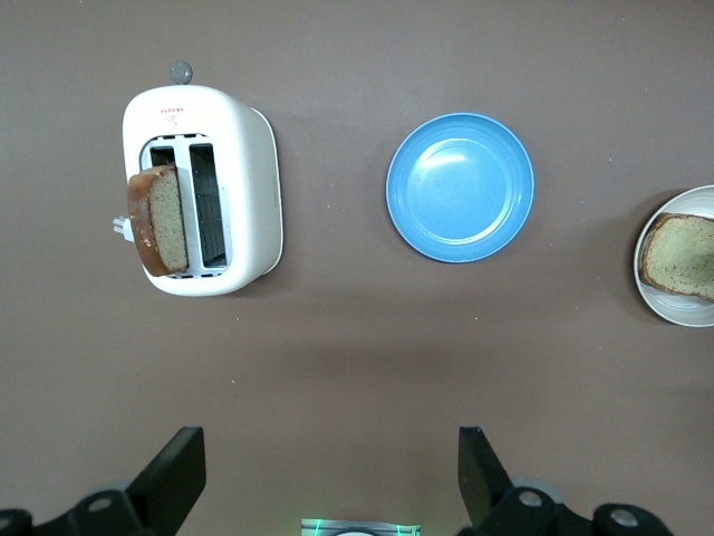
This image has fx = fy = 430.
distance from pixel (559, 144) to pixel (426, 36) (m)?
Approx. 0.231 m

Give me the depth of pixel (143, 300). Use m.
Approx. 0.642 m

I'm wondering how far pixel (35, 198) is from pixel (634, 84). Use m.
Approx. 0.848 m

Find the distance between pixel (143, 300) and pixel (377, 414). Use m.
Approx. 0.393 m

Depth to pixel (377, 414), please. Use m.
Approx. 0.667 m

